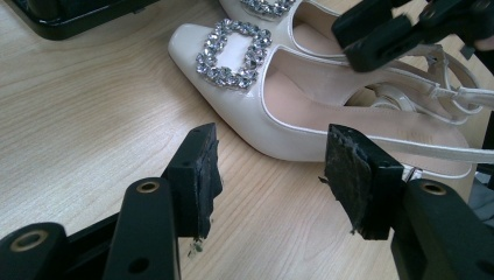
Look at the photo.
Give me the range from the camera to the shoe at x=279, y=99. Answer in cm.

21.2 centimetres

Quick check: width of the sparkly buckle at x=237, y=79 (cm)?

3.9 centimetres

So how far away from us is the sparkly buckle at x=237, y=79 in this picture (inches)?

6.4 inches

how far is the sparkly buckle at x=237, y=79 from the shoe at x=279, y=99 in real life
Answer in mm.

60 millimetres

